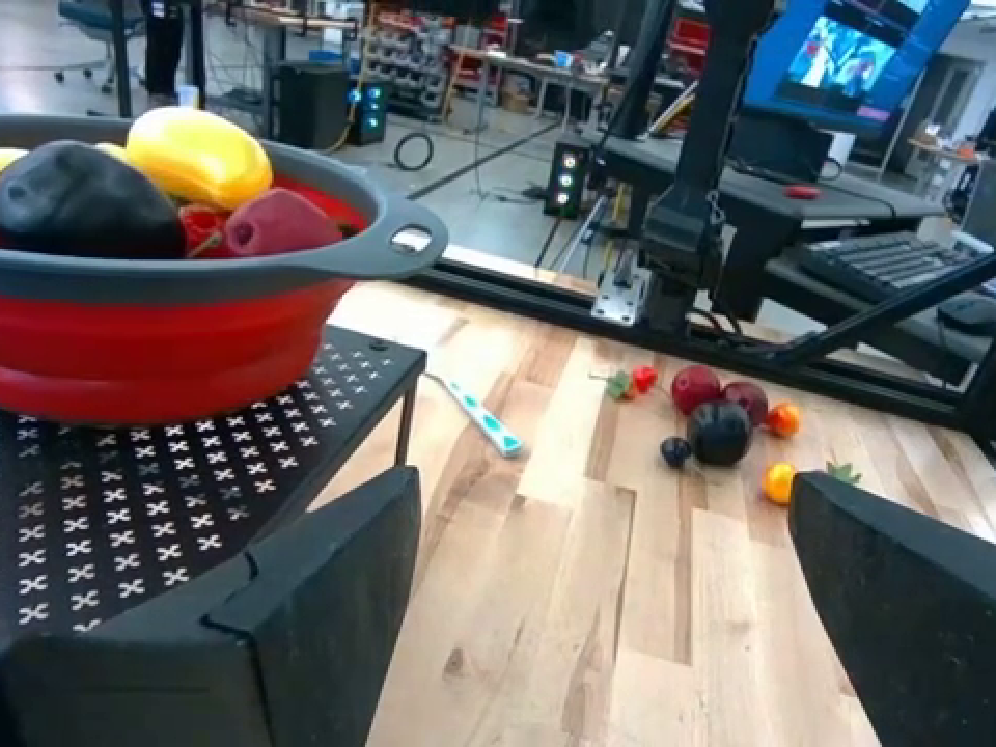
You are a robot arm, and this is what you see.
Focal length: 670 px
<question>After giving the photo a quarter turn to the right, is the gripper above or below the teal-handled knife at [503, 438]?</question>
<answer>below</answer>
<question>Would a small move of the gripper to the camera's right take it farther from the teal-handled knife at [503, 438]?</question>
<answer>yes</answer>
